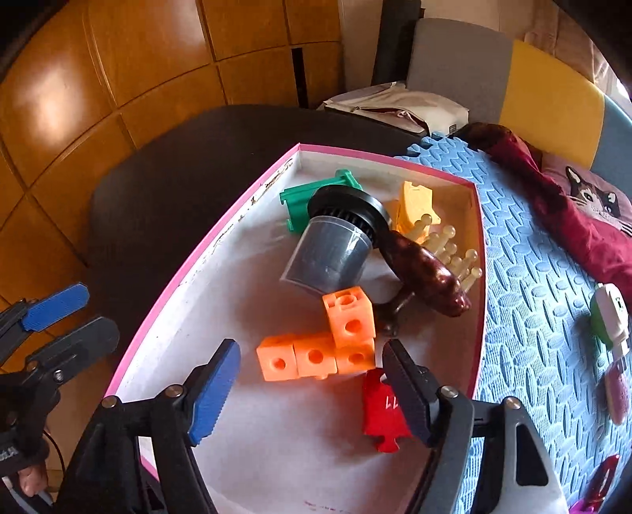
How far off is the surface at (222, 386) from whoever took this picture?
88 mm.
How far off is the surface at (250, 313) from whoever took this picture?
158 mm.
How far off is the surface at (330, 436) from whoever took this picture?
111 mm.
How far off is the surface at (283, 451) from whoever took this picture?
108 mm.
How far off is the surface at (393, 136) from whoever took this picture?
322 mm.
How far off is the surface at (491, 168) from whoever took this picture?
246 mm.
